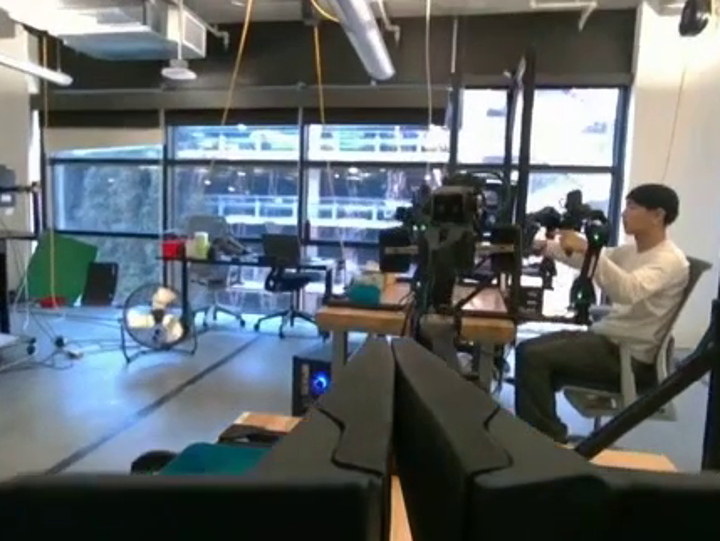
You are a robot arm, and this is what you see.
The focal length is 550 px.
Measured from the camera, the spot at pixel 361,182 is five hundred thirty centimetres away.
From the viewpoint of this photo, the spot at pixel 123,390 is three hundred sixty centimetres away.
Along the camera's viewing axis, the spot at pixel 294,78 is five hundred thirty-four centimetres out.
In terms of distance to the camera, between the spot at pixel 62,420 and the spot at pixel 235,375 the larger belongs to the spot at pixel 235,375.
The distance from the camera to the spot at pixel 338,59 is five hundred twenty-seven centimetres.
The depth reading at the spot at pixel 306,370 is two hundred eighty-three centimetres.
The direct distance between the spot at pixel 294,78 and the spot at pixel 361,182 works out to one hundred twenty-three centimetres.
